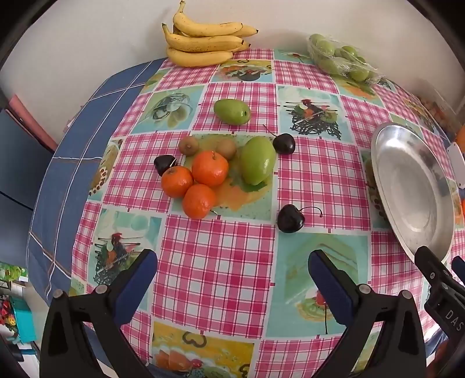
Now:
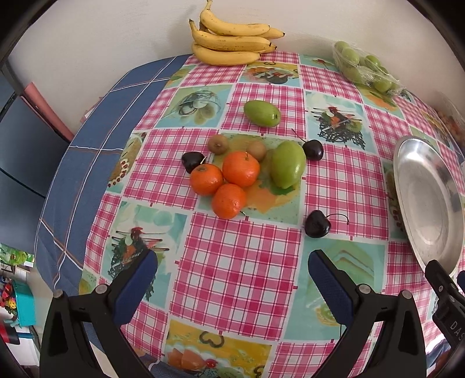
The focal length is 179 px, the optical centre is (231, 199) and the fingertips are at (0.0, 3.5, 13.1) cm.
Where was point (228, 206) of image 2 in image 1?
[197, 206]
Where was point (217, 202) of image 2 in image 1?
[187, 203]
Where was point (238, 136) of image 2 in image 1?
[209, 136]
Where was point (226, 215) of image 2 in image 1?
[196, 215]
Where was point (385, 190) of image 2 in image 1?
[364, 179]
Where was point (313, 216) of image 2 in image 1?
[285, 211]
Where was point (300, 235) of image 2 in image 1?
[273, 231]
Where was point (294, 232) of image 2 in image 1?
[268, 228]
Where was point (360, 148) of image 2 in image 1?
[336, 138]
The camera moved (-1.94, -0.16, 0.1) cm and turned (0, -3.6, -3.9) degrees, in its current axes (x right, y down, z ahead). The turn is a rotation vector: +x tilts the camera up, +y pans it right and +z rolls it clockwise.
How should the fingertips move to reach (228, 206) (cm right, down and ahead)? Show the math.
In image 1: (197, 206)
Lens distortion: small
With the camera's turn undone = (197, 206) rotated by (0, 3.6, 3.9) degrees = (208, 204)
Parallax in x = 208 - 228 = -20 px
Pixels from centre = 208 - 231 = -23 px
Depth = (focal length * move right - pixels from centre * move ahead) / parallax = (179 * (-1.94) - (-23) * 0.1) / (-20) = (-347.26 - (-2.3)) / (-20) = -344.96 / (-20) = 17.2 cm
Right of the camera = (x - centre x) * depth / focal length = (228 - 231) * 17.2 / 179 = -0.3 cm
Down from the camera = (y - centre y) * depth / focal length = (206 - 199) * 17.2 / 179 = 0.7 cm
From the fingertips = (right, down, depth) - fingertips = (-0.3, 0.7, 17.2) - (0.0, 3.5, 13.1) = (-0.3, -2.8, 4.1) cm
Between the fingers? no
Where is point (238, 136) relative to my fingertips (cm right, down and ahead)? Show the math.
In image 1: (209, 136)
Lens distortion: too large to triangulate
Estimated depth ~ 23.7 cm
Right of the camera ~ 1.0 cm
Down from the camera ~ -8.8 cm
From the fingertips = (right, down, depth) - fingertips = (1.0, -8.8, 23.7) - (0.0, 3.5, 13.1) = (1.0, -12.3, 10.6) cm
Between the fingers? no
